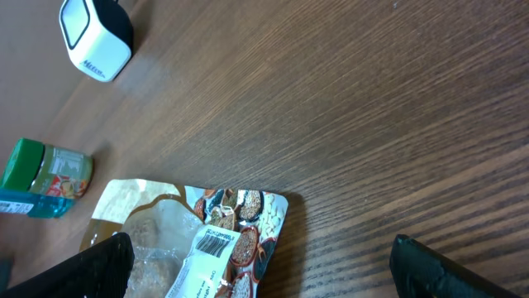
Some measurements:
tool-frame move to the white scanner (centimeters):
left by 23.8; up by 7.9; forward by 34.1
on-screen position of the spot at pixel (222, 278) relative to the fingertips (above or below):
below
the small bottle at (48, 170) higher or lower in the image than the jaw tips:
higher
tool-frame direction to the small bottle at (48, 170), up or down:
down
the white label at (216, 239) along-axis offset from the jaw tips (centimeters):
5.3
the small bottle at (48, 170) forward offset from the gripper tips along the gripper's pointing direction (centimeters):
21.5
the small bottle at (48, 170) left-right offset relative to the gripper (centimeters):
left by 26.7
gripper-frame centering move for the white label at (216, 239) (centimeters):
left by 2.8; down by 4.7
